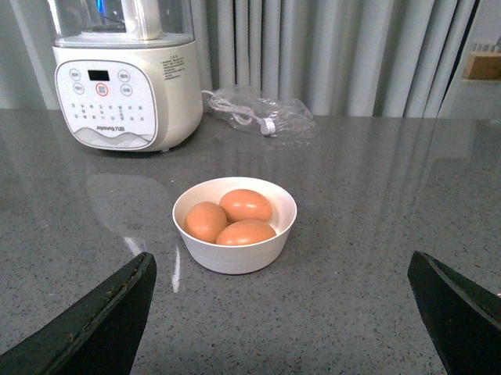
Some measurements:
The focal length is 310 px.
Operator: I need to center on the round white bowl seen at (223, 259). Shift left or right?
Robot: Left.
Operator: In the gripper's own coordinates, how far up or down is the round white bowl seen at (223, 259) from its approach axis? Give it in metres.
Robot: Down by 0.115 metres.
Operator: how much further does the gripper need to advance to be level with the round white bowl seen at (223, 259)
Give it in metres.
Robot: ~0.126 metres.
